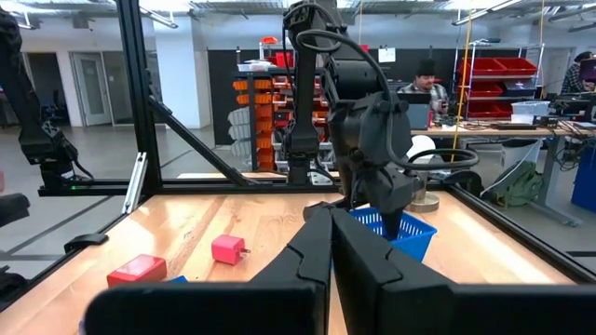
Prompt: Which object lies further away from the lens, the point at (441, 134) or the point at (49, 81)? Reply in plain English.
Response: Comparing the point at (49, 81) and the point at (441, 134), the more distant object is the point at (49, 81).

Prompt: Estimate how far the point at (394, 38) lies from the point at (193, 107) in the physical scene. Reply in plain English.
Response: The vector from the point at (193, 107) to the point at (394, 38) has a length of 3.20 metres.

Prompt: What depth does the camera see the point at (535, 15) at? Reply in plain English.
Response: The point at (535, 15) lies at roughly 4.08 metres from the camera.

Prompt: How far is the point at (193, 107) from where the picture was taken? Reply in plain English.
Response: In camera coordinates, the point at (193, 107) has a depth of 4.76 metres.

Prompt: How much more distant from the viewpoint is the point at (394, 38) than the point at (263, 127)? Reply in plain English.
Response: The front-to-back separation from the point at (263, 127) back to the point at (394, 38) is 1.77 metres.

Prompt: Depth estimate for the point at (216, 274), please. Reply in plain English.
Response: The point at (216, 274) sits 0.42 metres from the camera.

